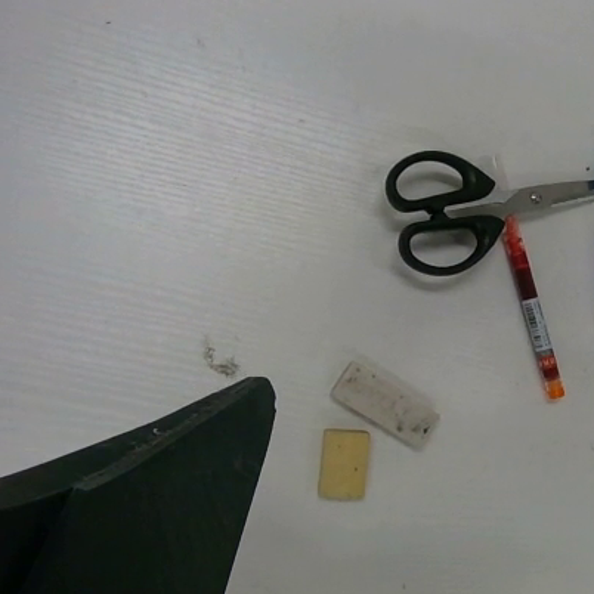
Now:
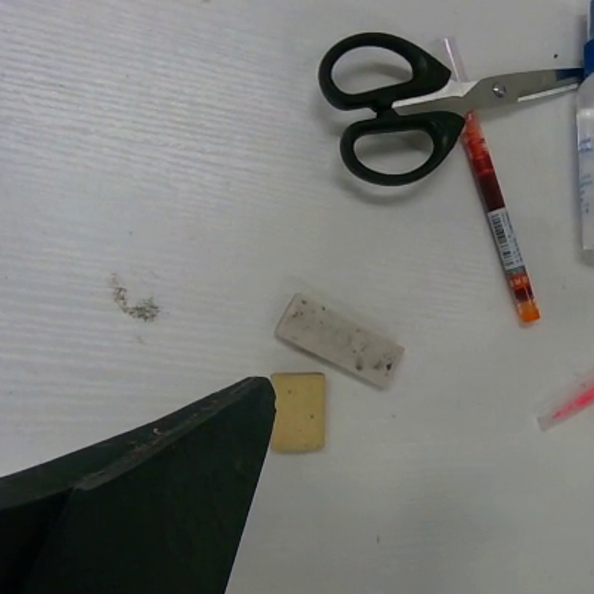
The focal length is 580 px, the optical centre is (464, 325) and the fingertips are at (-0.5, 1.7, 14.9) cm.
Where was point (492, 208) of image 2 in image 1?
[526, 297]
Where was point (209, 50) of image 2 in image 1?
[299, 160]
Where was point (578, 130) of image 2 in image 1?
out of view
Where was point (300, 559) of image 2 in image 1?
out of view
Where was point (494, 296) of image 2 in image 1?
[524, 373]
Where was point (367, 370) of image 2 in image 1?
[406, 432]
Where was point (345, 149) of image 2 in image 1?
[402, 244]
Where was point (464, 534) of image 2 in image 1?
[486, 590]
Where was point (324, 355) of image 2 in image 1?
[370, 416]
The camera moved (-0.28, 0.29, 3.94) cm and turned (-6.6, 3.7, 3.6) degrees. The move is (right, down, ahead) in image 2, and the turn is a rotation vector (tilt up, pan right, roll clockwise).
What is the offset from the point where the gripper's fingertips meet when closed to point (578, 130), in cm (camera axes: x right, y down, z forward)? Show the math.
Same point in image 1: out of view, so can't triangulate
Depth by eye: about 29.9 cm
Right of the camera = (x - centre x) * depth / focal length = (578 - 464) * 29.9 / 580 = 5.9 cm
Down from the camera = (y - centre y) * depth / focal length = (130 - 325) * 29.9 / 580 = -10.1 cm
From the fingertips = (right, down, depth) - fingertips = (5.9, -10.1, 29.9) - (-0.5, 1.7, 14.9) = (6.4, -11.8, 15.0) cm
If I closed now, would that point be between the fingertips? no
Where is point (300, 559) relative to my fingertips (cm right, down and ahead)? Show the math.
Same point in image 1: out of view, so can't triangulate
Depth by eye: about 25.6 cm
Right of the camera = (x - centre x) * depth / focal length = (300 - 464) * 25.6 / 580 = -7.2 cm
Down from the camera = (y - centre y) * depth / focal length = (559 - 325) * 25.6 / 580 = 10.3 cm
From the fingertips = (right, down, depth) - fingertips = (-7.2, 10.3, 25.6) - (-0.5, 1.7, 14.9) = (-6.7, 8.6, 10.7) cm
If I closed now, would that point be between the fingertips? no
